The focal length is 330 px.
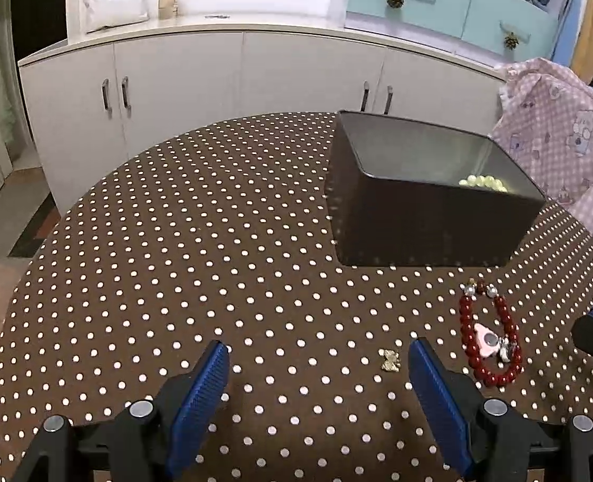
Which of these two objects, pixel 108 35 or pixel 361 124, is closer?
pixel 361 124

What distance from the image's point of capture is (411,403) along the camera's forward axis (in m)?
0.140

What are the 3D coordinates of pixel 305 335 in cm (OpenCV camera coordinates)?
(0.5, 4.9, 16.5)

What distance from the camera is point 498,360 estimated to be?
158 mm

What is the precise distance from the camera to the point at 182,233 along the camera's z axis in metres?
0.212

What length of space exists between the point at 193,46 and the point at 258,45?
0.170 m

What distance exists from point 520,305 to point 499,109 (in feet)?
3.012

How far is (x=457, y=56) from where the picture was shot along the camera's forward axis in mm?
769

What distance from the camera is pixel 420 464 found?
11.6 centimetres

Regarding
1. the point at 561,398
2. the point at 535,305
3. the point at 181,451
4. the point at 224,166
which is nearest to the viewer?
the point at 181,451

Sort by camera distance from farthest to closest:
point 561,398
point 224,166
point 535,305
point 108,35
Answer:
1. point 108,35
2. point 224,166
3. point 535,305
4. point 561,398

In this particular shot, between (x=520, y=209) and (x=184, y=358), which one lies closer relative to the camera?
(x=184, y=358)

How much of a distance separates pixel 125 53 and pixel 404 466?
1.002 metres

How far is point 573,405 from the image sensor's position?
0.131 meters

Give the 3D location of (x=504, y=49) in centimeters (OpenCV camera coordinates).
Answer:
(64.7, -63.5, 76.0)

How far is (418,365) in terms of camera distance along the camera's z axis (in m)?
0.101

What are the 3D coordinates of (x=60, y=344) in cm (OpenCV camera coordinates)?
(-13.4, 5.4, 14.1)

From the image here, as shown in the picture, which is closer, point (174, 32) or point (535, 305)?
point (535, 305)

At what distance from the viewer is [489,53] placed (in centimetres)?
78.5

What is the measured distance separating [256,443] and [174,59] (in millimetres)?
899

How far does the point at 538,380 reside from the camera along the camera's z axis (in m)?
0.147

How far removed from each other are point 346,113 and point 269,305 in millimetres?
145

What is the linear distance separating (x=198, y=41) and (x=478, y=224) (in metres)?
0.821
